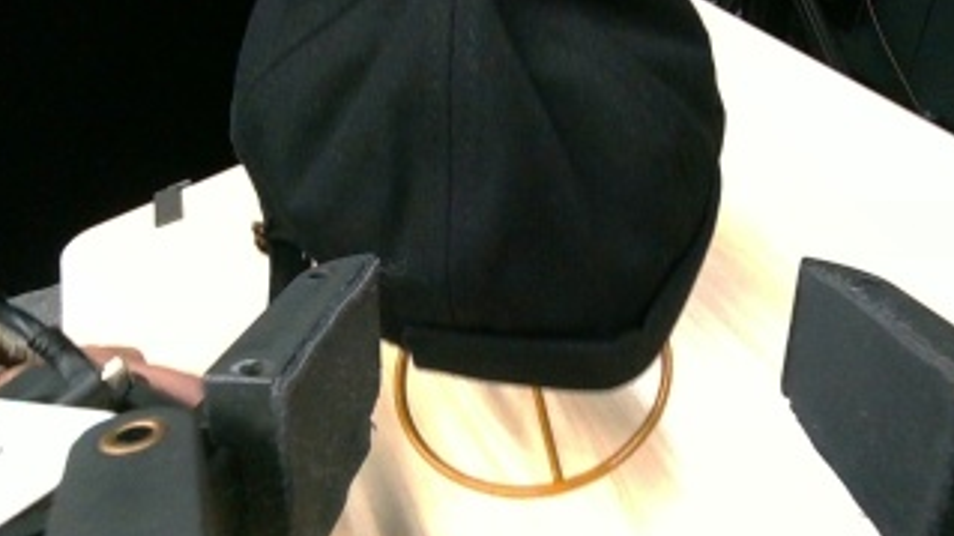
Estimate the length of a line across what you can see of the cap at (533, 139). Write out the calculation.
Physical size ~ 15.8 cm
Endpoints: (231, 139), (722, 139)
Apparent size = 722 - 231 = 491 px
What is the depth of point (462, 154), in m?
0.174
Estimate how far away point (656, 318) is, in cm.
20.4
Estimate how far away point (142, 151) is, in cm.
110.9
